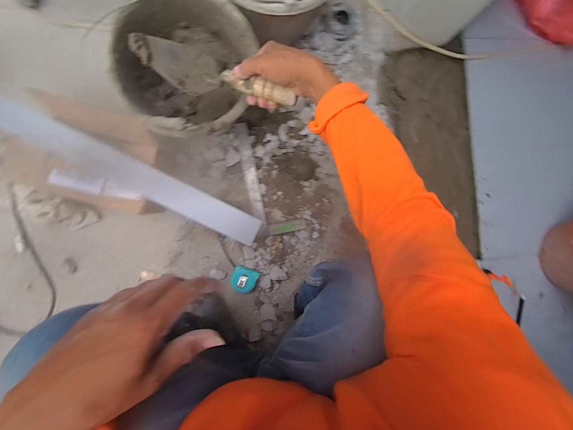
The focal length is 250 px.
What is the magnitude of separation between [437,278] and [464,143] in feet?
2.03

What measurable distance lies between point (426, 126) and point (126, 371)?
2.493ft

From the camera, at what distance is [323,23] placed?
670mm

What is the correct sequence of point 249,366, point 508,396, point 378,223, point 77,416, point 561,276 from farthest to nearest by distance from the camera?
point 561,276 → point 249,366 → point 378,223 → point 77,416 → point 508,396

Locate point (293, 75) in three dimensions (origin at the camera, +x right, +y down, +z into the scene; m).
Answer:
(0.011, -0.205, 0.368)

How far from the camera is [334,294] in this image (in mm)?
318

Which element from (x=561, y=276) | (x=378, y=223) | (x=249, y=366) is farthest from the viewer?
(x=561, y=276)

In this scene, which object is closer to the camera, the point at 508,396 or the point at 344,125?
the point at 508,396

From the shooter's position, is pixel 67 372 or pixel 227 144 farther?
pixel 227 144

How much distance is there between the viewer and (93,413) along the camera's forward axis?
0.18 metres

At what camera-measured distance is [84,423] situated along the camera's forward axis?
175mm

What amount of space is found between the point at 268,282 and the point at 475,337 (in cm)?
53.7

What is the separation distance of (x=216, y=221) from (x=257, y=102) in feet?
0.90

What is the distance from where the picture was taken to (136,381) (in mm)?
192

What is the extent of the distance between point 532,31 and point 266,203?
0.91m

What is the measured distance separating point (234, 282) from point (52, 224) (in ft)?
1.54

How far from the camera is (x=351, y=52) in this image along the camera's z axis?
2.341 ft

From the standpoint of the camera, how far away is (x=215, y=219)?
1.872 feet

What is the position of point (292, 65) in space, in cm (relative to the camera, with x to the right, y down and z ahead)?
(0.9, -21.3, 35.6)

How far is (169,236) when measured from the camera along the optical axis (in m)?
0.67

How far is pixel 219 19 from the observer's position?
0.51 m

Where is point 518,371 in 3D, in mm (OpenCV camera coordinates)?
(141, 95, 152)

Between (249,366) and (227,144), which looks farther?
(227,144)
